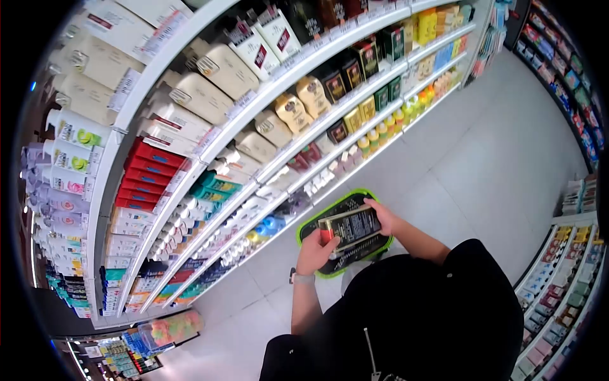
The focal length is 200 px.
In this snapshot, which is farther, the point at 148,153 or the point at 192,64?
the point at 148,153

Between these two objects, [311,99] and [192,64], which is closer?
[192,64]

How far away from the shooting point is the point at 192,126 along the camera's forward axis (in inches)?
16.65

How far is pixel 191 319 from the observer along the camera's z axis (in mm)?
1450

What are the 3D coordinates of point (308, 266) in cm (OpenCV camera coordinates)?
(-1.3, 17.3, 44.5)

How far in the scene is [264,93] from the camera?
47.7 centimetres

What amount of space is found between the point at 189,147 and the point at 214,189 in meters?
0.266

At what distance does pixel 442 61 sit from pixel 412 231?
118.2 centimetres

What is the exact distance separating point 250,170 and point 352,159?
705 mm

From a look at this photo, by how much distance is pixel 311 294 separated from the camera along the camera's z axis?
1.483ft

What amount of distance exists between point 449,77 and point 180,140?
167.3 cm

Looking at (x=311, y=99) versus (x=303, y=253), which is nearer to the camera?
(x=303, y=253)

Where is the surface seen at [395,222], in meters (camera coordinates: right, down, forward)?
(0.235, 0.080, 0.520)

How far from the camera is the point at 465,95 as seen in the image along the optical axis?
108.3 centimetres

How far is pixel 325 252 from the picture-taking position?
45.3 cm

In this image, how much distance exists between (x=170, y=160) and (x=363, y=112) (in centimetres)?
87.7

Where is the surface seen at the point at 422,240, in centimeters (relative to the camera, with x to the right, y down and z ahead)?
(28.0, 11.9, 43.3)

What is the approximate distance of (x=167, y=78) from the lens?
28.6cm

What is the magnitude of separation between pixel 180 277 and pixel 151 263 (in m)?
0.430

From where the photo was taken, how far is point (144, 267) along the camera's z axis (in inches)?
27.35

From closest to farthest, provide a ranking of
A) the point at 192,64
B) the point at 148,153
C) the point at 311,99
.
1. the point at 192,64
2. the point at 148,153
3. the point at 311,99

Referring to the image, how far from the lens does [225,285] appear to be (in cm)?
154.5

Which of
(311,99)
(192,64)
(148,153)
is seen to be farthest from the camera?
(311,99)
